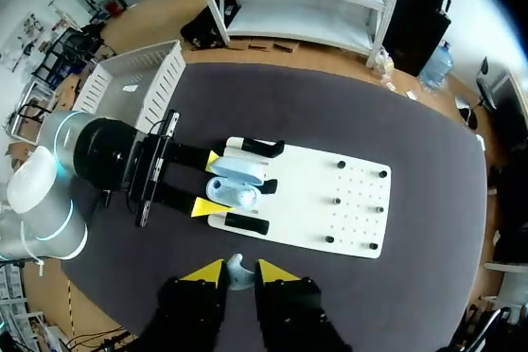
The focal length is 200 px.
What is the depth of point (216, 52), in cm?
133.1
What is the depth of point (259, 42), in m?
1.228
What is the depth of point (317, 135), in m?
0.326
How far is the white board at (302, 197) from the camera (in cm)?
32.2
